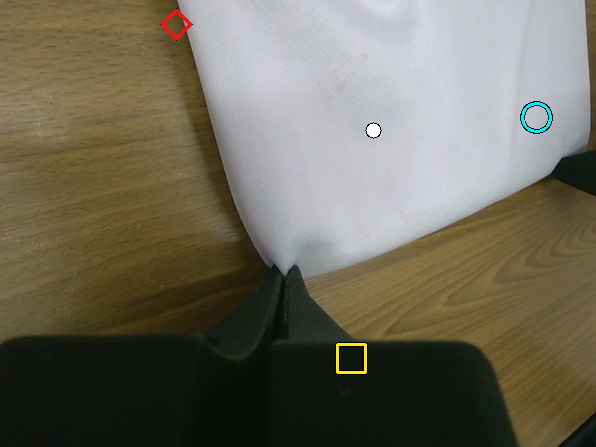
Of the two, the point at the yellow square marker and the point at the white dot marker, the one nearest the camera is the point at the yellow square marker.
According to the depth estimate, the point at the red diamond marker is 12.0 centimetres from the camera.
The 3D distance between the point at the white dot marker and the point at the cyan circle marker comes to 12.2 centimetres.
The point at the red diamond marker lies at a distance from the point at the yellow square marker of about 12.6 centimetres.
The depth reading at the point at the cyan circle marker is 20.7 centimetres.
